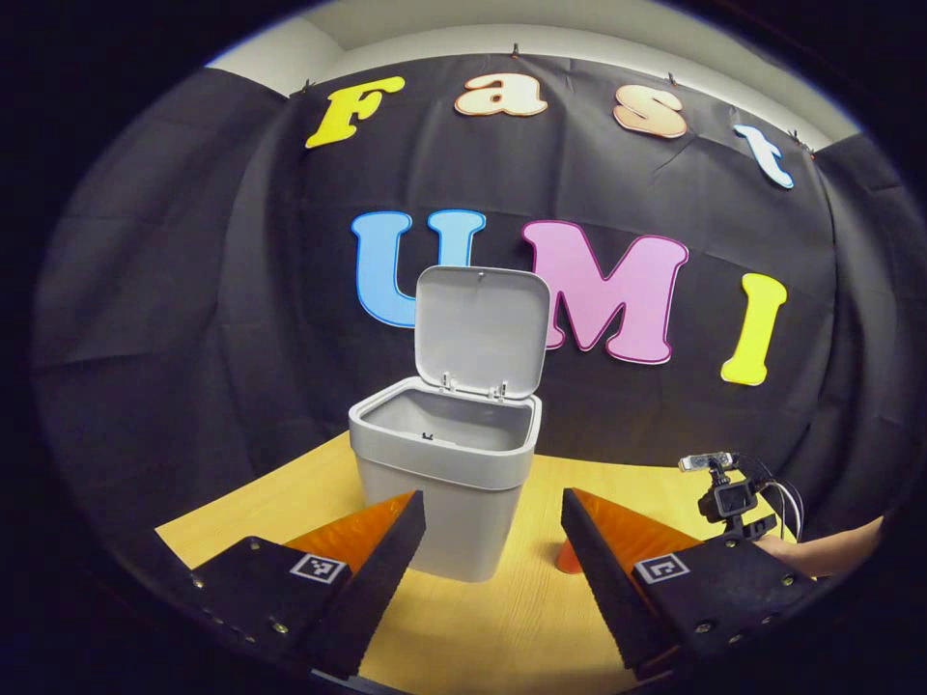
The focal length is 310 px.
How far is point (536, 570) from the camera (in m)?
0.378
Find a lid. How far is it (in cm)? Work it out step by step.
Location: (481, 305)
Edges: (415, 325), (546, 337)
Apparent size = sqrt((546 - 415)^2 + (337 - 325)^2) = 132 px
True size: about 19.5 cm
Depth = focal length * true size / apparent size = 310 * 19.5 / 132 = 45.8 cm
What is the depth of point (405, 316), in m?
0.712
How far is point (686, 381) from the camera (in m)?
0.622
